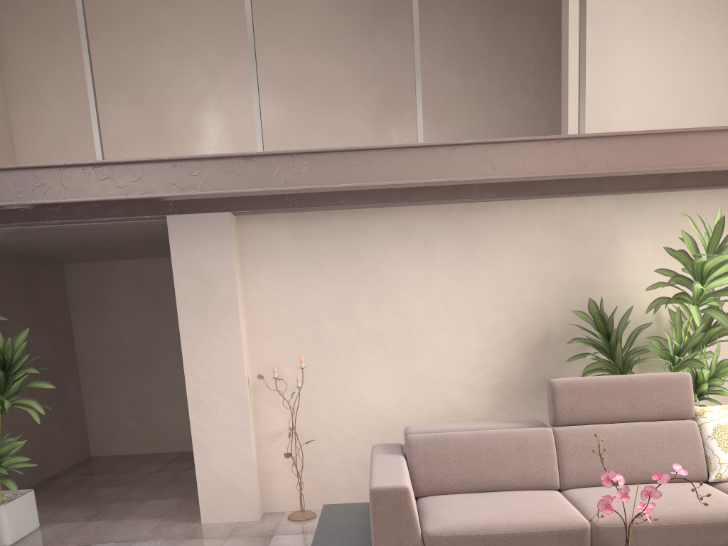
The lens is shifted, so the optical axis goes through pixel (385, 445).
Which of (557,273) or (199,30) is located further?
(199,30)

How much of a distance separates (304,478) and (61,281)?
12.6ft

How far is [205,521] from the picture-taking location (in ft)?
14.6

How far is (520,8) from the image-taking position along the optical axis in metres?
5.61

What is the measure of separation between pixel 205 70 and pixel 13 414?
3.45 meters

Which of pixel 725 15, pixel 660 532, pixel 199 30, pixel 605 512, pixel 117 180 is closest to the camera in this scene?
pixel 605 512

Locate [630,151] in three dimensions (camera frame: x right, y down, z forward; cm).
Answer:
(132, -158, 348)

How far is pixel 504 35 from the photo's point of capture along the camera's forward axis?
222 inches

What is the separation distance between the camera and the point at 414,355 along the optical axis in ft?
14.4

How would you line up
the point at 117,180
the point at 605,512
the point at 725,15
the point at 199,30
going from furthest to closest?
the point at 199,30 > the point at 725,15 > the point at 117,180 > the point at 605,512

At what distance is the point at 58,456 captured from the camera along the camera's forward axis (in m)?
6.30

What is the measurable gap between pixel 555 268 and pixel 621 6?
164 cm

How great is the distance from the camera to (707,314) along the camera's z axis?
3.99 meters

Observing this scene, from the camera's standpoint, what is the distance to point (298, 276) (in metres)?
4.29

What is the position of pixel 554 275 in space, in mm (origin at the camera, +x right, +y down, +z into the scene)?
(1122, -1131, 4296)

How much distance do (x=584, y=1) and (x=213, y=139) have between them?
3605mm

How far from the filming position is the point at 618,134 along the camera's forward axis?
3.44 m

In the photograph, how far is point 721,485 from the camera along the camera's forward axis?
3.36 m

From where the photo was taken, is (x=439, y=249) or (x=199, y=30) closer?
(x=439, y=249)

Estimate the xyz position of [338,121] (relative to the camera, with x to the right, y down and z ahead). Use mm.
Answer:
(-422, -2906, 5781)

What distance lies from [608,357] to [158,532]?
314 centimetres

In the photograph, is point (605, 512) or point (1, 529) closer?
point (605, 512)

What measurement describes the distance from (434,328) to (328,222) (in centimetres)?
98
